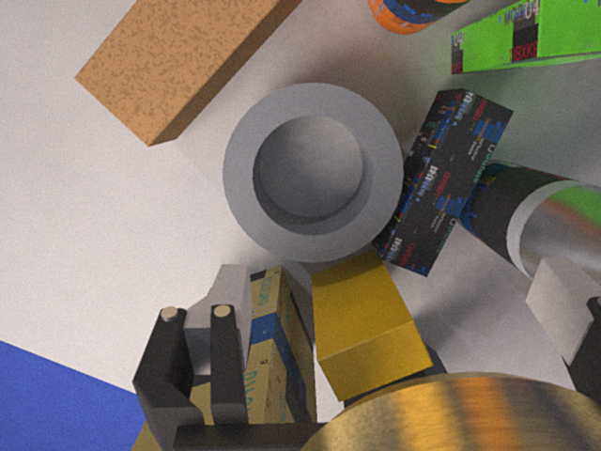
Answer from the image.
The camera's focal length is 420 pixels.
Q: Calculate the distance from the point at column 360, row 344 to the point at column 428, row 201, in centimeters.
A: 10.5
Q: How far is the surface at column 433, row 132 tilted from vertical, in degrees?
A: 0
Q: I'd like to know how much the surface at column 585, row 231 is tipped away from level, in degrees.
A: 66
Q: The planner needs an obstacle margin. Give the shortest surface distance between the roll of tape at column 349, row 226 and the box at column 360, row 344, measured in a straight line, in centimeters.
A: 2.1
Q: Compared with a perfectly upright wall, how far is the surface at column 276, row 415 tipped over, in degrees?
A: 0
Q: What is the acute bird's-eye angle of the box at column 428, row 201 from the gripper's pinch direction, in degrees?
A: 67
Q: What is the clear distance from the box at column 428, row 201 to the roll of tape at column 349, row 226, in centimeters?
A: 0.6
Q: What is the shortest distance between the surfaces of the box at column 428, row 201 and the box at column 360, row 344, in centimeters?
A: 0.5
